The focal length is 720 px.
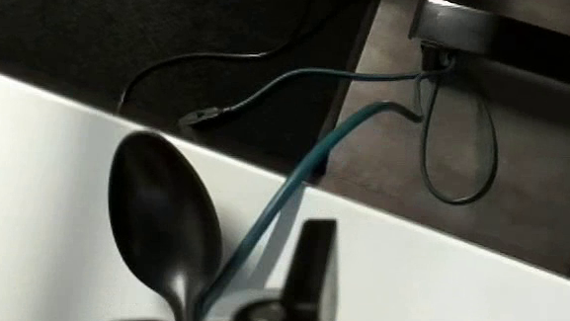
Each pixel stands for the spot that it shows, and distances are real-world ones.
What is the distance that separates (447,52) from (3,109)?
0.853 m

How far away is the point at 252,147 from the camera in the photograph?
4.402 ft

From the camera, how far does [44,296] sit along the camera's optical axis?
48.2 cm

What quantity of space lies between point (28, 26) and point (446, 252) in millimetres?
1222

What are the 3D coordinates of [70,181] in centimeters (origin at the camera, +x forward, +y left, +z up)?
(48.3, 13.3, -1.3)

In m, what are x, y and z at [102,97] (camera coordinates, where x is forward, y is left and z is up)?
(1.414, 0.332, 0.117)

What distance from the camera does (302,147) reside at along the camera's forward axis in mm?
1323

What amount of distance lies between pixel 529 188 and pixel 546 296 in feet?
2.855

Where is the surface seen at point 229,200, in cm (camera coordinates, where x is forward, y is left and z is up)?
(45.6, 3.3, -2.5)

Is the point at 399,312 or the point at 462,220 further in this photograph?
the point at 462,220

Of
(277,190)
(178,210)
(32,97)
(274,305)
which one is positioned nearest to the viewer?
(274,305)

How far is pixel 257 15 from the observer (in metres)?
1.354

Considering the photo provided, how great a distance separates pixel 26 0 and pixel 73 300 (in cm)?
111.8

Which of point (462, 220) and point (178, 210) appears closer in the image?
point (178, 210)

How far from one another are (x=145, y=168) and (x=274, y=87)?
36.82 inches

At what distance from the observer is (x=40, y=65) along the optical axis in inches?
56.98

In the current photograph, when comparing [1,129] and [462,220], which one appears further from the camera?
[462,220]

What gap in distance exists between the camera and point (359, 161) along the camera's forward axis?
4.292 ft

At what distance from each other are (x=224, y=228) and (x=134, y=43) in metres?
1.014

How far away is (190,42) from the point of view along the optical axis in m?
1.382

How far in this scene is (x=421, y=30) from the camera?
116.9cm

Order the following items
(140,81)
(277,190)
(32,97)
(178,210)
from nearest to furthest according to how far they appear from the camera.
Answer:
(178,210), (277,190), (32,97), (140,81)

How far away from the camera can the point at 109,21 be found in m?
1.423
